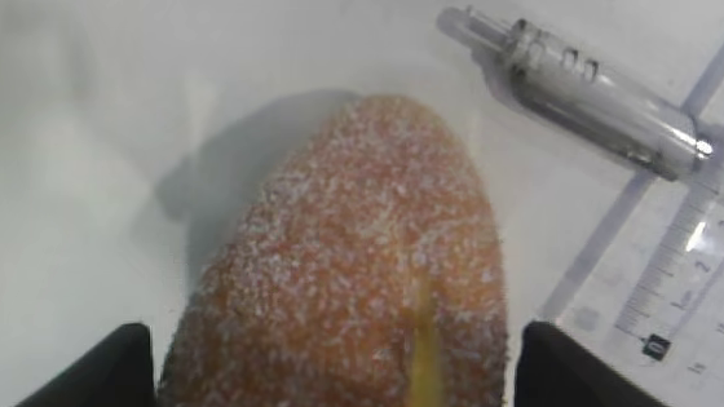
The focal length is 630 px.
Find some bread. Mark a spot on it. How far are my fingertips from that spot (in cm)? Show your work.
Where the fingertips would meet: pixel (334, 368), depth ~ 12.0 cm
Bread: pixel (341, 327), depth ~ 9.7 cm
Forward = object depth - fingertip depth = 9.7 - 12.0 = -2.3 cm
Right of the fingertips ~ 0.1 cm
Down from the fingertips ~ -1.2 cm
Straight-line distance = sqrt(forward**2 + right**2 + down**2) = sqrt((-2.3)**2 + 0.1**2 + (-1.2)**2) = 2.6 cm
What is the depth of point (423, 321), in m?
0.101
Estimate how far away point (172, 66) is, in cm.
15.0
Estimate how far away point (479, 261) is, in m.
0.107
